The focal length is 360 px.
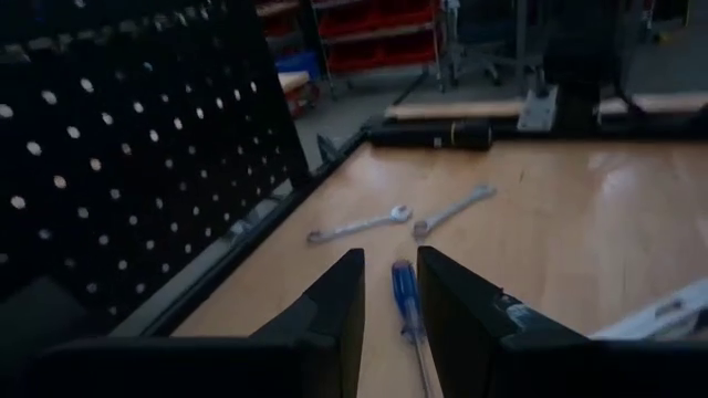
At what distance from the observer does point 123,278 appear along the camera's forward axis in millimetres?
352

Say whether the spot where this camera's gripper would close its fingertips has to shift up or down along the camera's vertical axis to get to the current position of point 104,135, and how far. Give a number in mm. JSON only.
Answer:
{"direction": "up", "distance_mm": 82}

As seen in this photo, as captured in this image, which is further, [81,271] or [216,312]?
[216,312]

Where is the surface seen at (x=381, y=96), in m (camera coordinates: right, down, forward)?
(0.241, -1.029, 3.487)

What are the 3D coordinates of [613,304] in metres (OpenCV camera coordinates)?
(0.221, 0.088, 0.305)

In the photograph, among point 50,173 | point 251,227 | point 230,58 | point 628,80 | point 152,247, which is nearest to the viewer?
point 50,173

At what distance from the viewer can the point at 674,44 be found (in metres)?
2.996

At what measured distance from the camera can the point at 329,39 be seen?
136.80 inches

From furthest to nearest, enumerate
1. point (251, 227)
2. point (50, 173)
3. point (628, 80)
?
1. point (628, 80)
2. point (251, 227)
3. point (50, 173)

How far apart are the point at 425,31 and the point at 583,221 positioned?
3.251 metres

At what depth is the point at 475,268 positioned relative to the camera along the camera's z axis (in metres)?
0.373

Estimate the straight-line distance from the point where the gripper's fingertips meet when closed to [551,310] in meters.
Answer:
0.271

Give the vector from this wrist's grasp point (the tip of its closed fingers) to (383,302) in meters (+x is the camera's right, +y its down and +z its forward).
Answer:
(0.017, 0.082, 0.250)

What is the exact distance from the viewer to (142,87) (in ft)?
1.174

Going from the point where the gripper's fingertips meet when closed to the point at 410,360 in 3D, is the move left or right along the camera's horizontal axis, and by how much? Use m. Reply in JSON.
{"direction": "right", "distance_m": 0.036}

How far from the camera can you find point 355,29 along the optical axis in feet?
10.913

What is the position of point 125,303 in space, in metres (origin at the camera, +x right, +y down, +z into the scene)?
(-0.231, 0.102, 0.355)

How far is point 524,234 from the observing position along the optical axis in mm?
399

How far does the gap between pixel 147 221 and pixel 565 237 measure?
444 mm

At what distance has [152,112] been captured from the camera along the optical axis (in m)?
0.368

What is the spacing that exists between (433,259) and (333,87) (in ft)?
12.780

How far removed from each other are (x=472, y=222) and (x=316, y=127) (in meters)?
2.798

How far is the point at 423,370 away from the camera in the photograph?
28.9cm

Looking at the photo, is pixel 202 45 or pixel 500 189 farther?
pixel 500 189

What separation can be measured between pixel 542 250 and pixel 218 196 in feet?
1.247

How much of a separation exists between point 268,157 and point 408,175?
218 mm

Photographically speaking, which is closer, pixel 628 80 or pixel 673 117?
pixel 673 117
